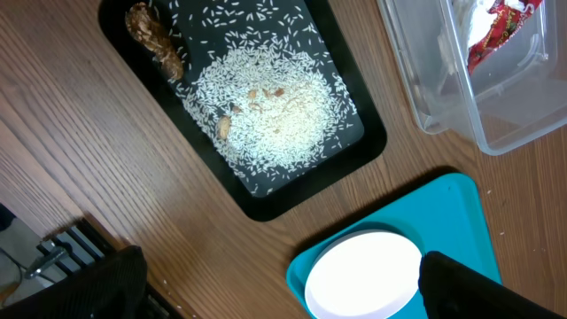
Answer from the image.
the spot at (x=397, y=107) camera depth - 35.5 cm.
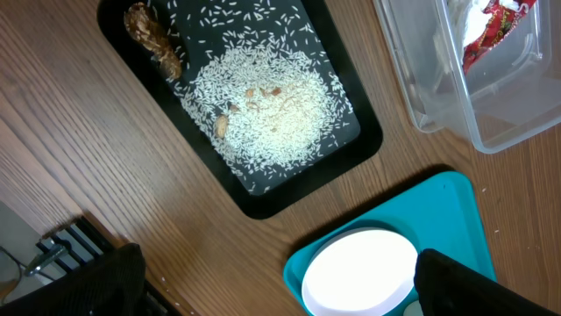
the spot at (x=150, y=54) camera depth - 28.5 cm.
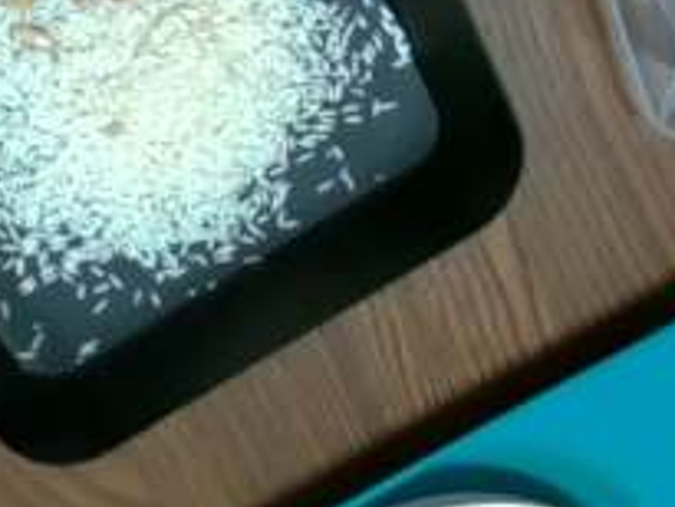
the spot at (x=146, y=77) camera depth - 32.7 cm.
